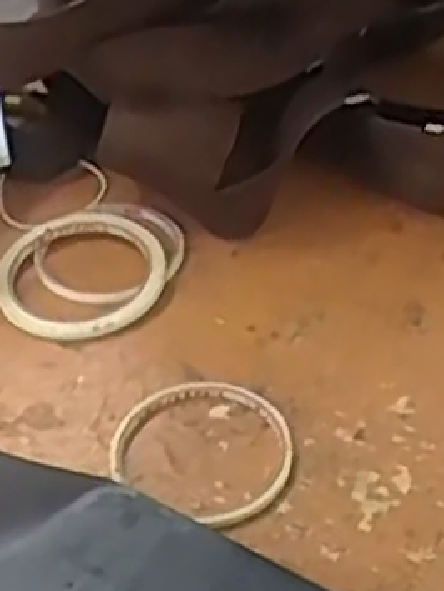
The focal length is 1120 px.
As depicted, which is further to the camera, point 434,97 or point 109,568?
point 434,97

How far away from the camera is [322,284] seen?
60.4 centimetres

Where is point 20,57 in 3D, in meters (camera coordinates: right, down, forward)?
(-0.108, -0.127, 0.605)

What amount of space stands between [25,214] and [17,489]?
0.226 m

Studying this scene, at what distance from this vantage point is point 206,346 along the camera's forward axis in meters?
0.571

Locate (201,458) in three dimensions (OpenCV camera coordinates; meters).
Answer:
(-0.010, 0.076, 0.517)

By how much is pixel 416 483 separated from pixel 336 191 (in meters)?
0.192

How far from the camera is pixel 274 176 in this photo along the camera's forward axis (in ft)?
2.038

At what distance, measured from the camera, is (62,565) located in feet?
1.474

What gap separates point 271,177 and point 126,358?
0.133 meters

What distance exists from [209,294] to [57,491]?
6.20 inches

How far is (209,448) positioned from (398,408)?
0.305 feet

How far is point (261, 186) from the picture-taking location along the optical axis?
0.622m

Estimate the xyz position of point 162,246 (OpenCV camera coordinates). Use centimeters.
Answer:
(-3.3, -2.7, 62.8)

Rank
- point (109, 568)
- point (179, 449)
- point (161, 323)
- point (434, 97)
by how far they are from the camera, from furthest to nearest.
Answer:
point (434, 97)
point (161, 323)
point (179, 449)
point (109, 568)

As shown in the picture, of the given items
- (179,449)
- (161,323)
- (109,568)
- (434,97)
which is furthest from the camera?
(434,97)

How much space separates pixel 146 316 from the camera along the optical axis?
0.592 m

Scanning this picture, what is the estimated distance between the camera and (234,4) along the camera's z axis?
2.072 feet

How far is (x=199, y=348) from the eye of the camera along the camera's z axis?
0.570 metres

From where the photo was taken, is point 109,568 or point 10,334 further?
point 10,334

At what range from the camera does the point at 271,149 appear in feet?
2.137

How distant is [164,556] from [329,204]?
0.254 metres

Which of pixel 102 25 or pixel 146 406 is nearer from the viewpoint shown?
pixel 146 406
